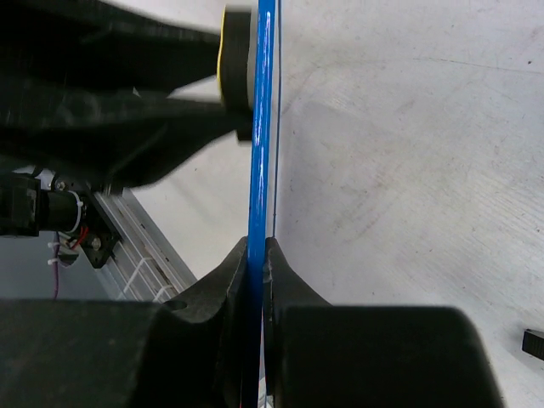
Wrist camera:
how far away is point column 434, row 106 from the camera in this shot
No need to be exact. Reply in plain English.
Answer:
Point column 434, row 106 is at a depth of 267 mm.
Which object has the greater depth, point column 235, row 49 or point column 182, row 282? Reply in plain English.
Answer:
As for point column 235, row 49 and point column 182, row 282, the farther away is point column 182, row 282.
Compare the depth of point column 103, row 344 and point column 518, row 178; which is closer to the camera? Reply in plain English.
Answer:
Checking point column 103, row 344 against point column 518, row 178, the one with less depth is point column 103, row 344.
